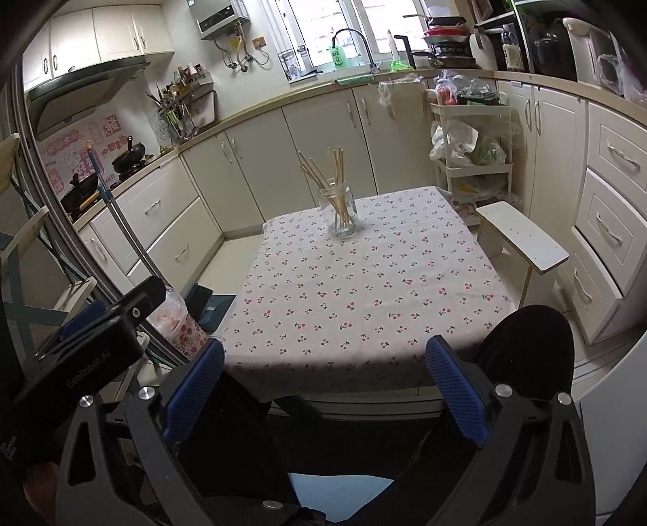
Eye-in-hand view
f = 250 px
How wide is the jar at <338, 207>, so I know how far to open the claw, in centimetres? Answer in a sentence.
In reality, the jar at <338, 207> is 8.3 centimetres wide.
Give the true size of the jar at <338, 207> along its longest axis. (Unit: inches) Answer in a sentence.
Tip to tip, the jar at <338, 207> measures about 5.4 inches.
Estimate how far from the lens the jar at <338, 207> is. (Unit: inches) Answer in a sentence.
The jar at <338, 207> has a depth from the camera of 22.3 inches.
